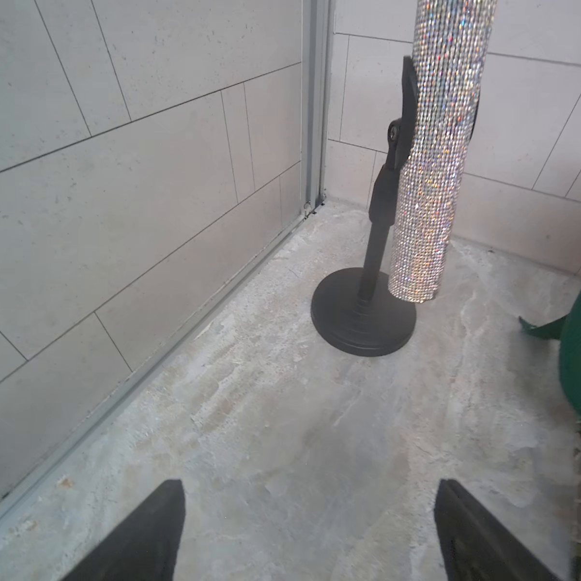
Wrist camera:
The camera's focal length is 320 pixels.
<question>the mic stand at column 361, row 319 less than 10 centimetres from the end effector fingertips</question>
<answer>nope</answer>
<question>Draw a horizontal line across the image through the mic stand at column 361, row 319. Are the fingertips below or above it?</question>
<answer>below</answer>
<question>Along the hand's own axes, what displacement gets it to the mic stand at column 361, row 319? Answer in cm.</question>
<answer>right: 4.8 centimetres; down: 7.6 centimetres; forward: 22.1 centimetres</answer>
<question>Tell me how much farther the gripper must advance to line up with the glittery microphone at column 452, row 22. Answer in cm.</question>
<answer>13.4 centimetres</answer>
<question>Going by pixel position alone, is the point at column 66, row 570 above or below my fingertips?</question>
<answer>below</answer>
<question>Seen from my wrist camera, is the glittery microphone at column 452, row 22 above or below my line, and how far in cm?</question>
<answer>up: 13.0 centimetres</answer>
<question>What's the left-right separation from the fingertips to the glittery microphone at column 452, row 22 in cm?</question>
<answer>right: 6.7 centimetres</answer>
